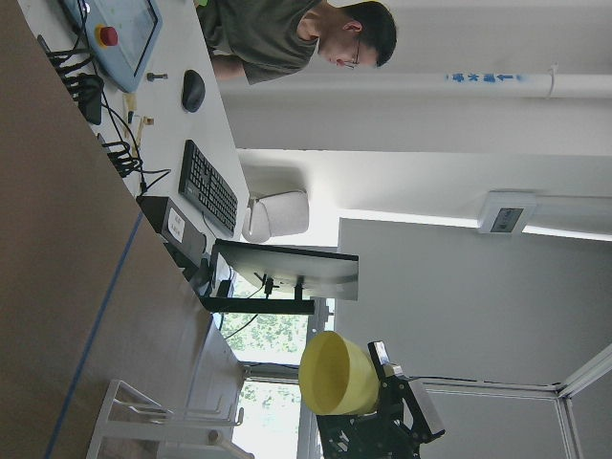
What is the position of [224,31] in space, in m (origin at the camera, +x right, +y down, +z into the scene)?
(-0.280, -0.685, 1.515)

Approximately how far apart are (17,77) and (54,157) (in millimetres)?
94

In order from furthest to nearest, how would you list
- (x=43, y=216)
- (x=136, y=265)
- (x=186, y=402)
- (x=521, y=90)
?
(x=521, y=90)
(x=186, y=402)
(x=136, y=265)
(x=43, y=216)

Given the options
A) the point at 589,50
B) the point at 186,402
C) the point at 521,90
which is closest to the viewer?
the point at 186,402

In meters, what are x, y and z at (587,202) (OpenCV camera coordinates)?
(1.514, -0.161, 2.388)

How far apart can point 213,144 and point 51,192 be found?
0.855m

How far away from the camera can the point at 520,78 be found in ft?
7.284

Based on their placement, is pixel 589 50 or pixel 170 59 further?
pixel 589 50

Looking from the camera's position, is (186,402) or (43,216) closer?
(43,216)

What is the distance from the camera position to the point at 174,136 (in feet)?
3.482

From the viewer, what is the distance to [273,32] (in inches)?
61.18

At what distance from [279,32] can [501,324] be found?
1935 millimetres

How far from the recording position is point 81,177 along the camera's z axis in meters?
0.560

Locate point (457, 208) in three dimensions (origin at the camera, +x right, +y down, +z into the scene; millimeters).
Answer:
(880, -135, 2593)

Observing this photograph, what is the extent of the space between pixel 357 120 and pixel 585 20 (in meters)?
1.287

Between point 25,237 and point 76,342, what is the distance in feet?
0.531

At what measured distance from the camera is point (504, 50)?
2460 millimetres

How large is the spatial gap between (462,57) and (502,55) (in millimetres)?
215

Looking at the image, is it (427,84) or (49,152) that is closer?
(49,152)

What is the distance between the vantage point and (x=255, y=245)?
3.154 feet

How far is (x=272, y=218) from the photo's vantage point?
2633mm

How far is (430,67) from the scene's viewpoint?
8.294 feet

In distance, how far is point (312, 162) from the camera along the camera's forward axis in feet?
7.819
